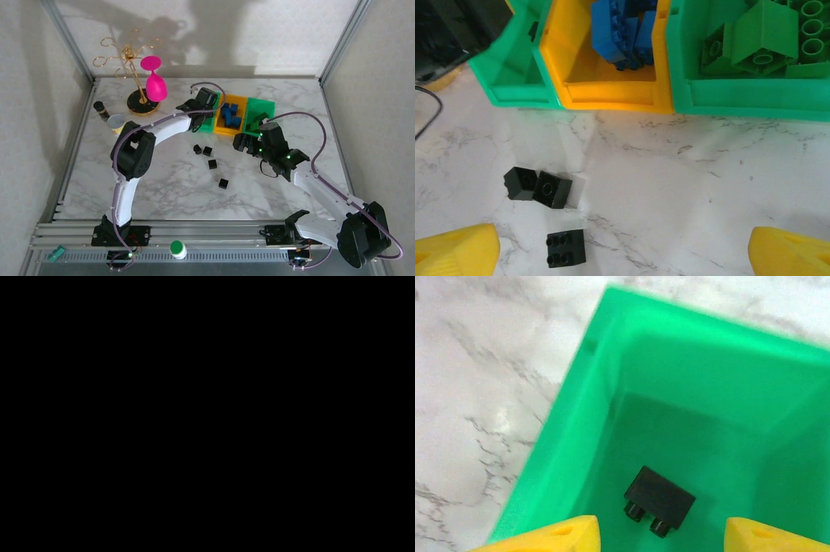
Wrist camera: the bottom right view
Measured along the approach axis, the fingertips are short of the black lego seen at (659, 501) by 47 mm.
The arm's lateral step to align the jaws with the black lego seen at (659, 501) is 2 mm left.
